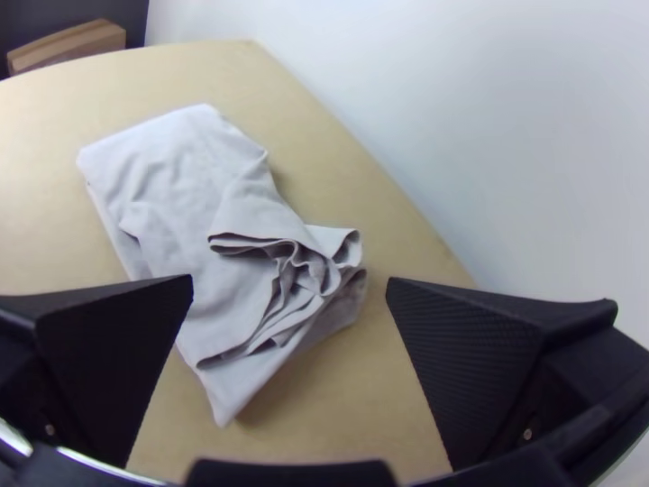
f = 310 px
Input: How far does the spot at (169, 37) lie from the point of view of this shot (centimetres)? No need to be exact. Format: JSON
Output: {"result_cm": 88}
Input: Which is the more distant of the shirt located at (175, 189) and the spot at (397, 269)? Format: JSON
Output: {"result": "spot at (397, 269)"}
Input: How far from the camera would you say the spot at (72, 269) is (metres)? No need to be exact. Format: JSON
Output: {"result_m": 0.22}
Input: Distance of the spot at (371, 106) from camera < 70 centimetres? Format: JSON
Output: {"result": true}
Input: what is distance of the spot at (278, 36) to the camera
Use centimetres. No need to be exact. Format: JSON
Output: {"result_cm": 54}
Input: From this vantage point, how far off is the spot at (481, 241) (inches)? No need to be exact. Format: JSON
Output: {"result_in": 17}
